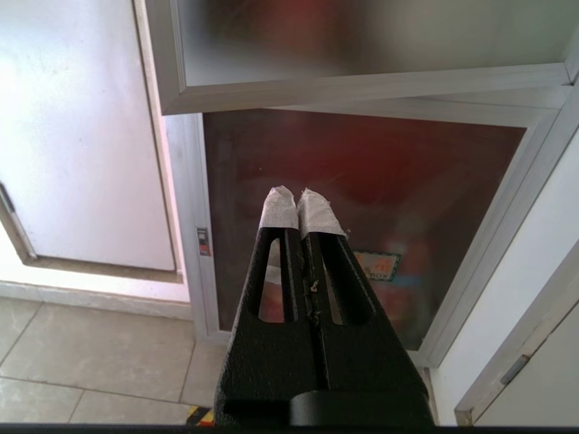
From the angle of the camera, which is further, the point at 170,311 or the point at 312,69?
the point at 170,311

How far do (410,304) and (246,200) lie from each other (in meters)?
0.467

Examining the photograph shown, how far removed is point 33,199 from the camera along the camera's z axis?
1115mm

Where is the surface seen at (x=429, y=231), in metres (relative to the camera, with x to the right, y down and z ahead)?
(0.279, 0.030, 0.795)

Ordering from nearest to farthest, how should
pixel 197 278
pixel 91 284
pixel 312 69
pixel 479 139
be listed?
1. pixel 312 69
2. pixel 479 139
3. pixel 197 278
4. pixel 91 284

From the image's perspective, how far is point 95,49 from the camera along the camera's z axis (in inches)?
32.86

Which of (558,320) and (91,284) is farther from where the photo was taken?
(91,284)

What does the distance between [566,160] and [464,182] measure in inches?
6.01

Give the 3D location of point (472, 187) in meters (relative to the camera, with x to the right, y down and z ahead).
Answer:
(0.330, -0.054, 0.721)

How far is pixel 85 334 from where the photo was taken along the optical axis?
4.158ft

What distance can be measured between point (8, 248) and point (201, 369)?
756 mm

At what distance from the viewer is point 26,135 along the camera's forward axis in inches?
38.63

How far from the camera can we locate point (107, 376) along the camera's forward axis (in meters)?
1.176

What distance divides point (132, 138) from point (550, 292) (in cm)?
93.7

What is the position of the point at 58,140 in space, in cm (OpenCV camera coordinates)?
(-61.6, -20.5, 98.2)

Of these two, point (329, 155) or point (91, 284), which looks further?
point (91, 284)

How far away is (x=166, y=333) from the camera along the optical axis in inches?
51.07

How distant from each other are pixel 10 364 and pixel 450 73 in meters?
1.451

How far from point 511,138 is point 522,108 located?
54 mm

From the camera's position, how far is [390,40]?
0.483m

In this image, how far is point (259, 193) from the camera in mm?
778

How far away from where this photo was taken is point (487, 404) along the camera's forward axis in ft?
2.687

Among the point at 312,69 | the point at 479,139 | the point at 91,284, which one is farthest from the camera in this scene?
the point at 91,284
